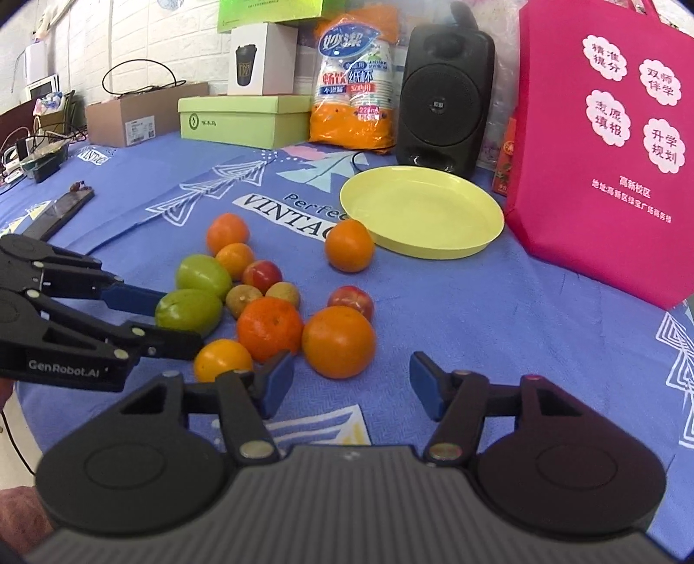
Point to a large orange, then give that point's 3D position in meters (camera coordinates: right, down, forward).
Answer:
(338,342), at (-0.006, 0.035, 0.177)

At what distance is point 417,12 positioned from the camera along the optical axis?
0.406m

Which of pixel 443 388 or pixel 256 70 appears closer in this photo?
pixel 443 388

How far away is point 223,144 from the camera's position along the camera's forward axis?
1.747ft

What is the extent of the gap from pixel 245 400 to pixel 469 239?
0.950 ft

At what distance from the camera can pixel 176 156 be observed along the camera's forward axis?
0.486 meters

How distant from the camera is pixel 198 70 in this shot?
26.26 inches

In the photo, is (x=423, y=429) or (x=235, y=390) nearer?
(x=235, y=390)

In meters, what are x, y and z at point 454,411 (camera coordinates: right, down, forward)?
(0.025, 0.032, 0.071)

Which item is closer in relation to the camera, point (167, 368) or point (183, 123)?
point (167, 368)

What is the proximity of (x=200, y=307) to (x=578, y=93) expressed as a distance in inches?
17.04

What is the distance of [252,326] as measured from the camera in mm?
181

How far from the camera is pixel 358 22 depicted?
1.362ft

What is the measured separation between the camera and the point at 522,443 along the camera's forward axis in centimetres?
5.4

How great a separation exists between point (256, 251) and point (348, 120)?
31.6cm

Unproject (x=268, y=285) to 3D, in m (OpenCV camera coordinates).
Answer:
(-0.061, 0.005, 0.234)

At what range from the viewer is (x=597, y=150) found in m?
0.260

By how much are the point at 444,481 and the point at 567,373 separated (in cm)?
21.0
